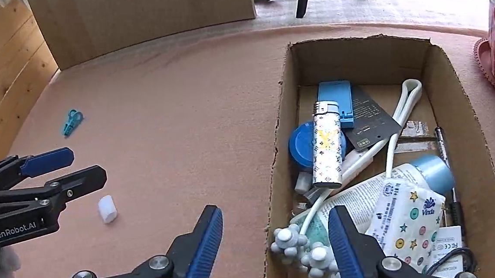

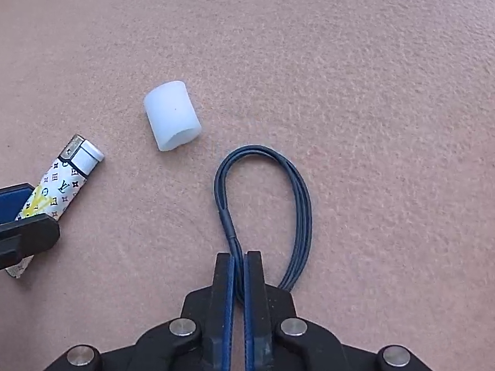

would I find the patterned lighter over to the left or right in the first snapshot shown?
Right.

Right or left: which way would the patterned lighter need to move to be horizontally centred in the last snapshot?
Right.

